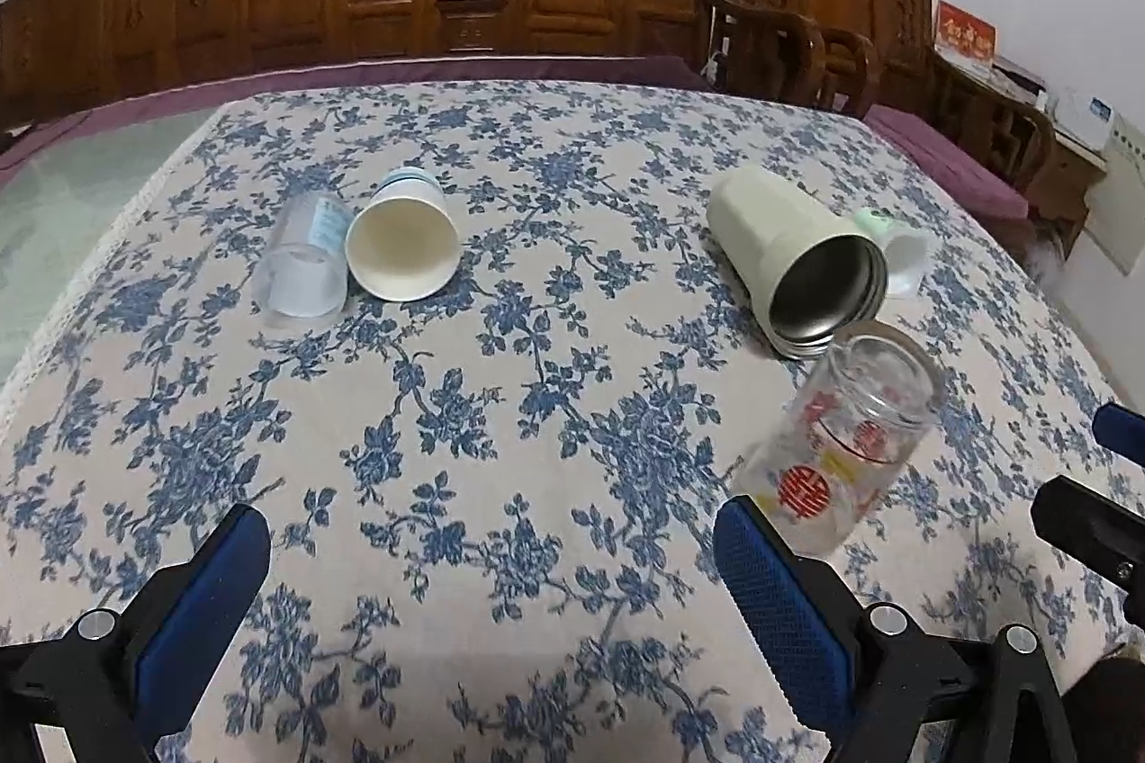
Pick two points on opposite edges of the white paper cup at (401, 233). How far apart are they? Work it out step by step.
Actual size ~ 6.7 cm
Edge pixels: (365, 208), (454, 271)
Apparent size = sqrt((454 - 365)**2 + (271 - 208)**2) = 109 px
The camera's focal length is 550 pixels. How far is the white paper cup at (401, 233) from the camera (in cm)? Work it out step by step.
Distance from the camera = focal length * actual size / apparent size = 550 * 6.7 / 109 = 33.8 cm
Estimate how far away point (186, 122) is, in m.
0.632
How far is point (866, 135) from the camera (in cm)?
65.8
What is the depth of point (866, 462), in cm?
16.6
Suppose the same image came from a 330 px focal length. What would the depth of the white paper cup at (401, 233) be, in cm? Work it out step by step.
Distance from the camera = focal length * actual size / apparent size = 330 * 6.7 / 109 = 20.3 cm
